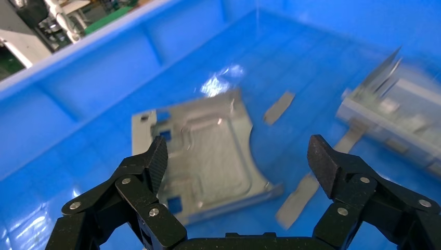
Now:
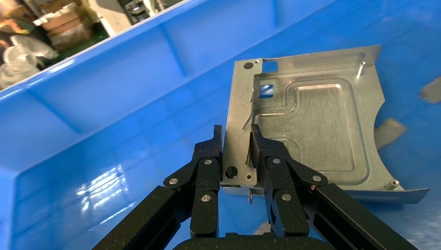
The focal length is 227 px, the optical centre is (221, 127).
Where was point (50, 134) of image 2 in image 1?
out of view
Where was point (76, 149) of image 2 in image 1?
out of view
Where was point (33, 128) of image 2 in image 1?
out of view
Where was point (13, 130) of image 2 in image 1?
out of view
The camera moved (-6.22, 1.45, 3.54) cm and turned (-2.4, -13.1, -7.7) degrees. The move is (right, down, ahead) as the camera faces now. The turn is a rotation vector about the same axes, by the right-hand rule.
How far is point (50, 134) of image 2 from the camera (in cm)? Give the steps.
Same point in image 1: out of view, so can't triangulate
Estimated depth ≈ 28.5 cm
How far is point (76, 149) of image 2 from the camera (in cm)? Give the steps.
Same point in image 1: out of view, so can't triangulate
Estimated depth ≈ 30.0 cm
